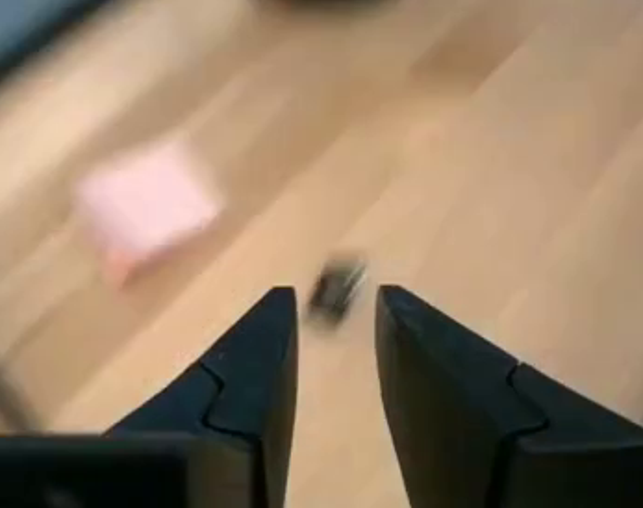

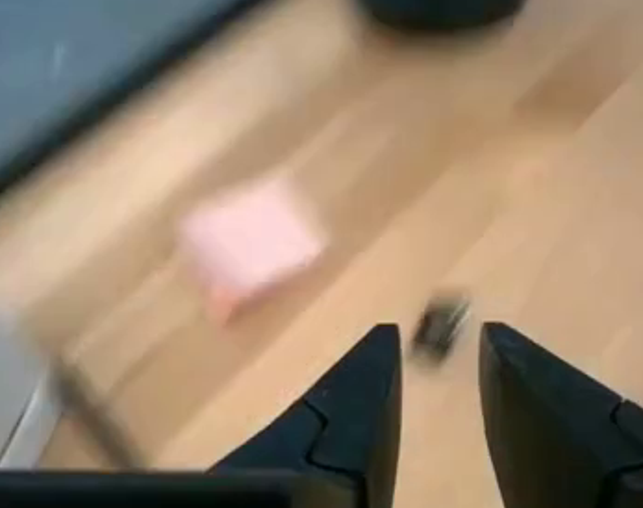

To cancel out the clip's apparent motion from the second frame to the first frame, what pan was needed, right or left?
left
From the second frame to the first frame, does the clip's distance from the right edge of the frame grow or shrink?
grow
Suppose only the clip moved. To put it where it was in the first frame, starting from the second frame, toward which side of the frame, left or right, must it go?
left
